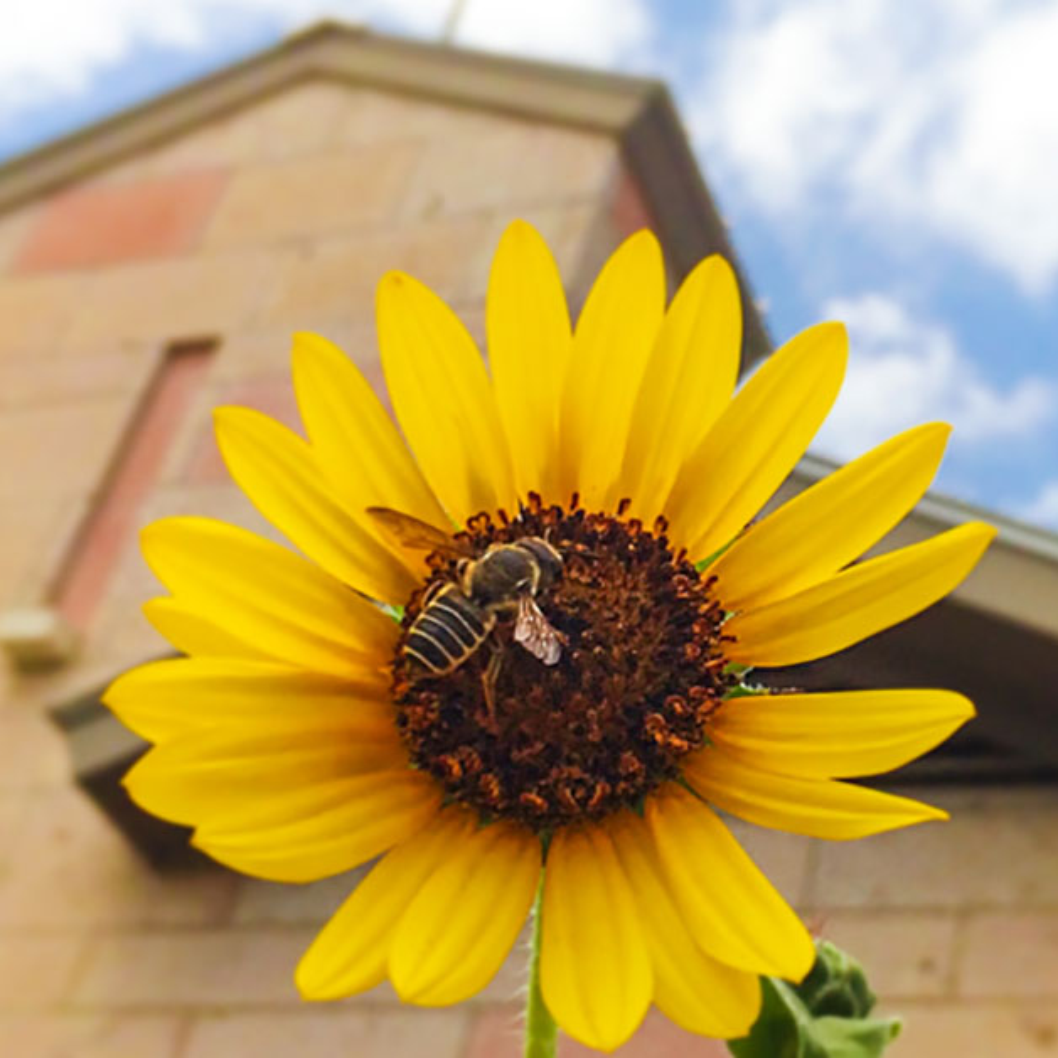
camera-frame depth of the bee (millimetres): 209
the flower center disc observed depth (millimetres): 216
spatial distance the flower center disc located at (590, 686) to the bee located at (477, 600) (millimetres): 14
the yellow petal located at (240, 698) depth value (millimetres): 199
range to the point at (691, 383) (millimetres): 217
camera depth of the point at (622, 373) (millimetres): 220
